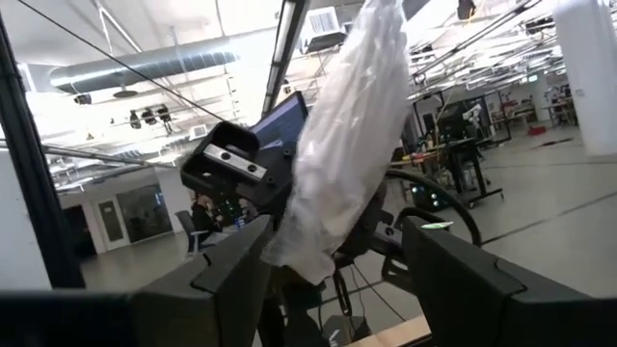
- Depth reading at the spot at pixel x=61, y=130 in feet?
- approximately 12.4 ft
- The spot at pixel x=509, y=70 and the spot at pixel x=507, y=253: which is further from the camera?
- the spot at pixel x=509, y=70
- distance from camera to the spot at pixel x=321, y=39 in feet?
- approximately 11.6 ft
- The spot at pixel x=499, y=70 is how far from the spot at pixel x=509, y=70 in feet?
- approximately 0.6 ft
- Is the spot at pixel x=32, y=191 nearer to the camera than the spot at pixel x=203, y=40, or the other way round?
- the spot at pixel x=32, y=191
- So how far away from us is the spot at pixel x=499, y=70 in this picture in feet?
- approximately 17.0 ft
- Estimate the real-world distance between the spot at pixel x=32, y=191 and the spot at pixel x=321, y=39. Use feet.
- approximately 11.3 ft
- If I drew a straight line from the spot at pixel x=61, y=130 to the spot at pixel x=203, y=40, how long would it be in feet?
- approximately 7.0 ft
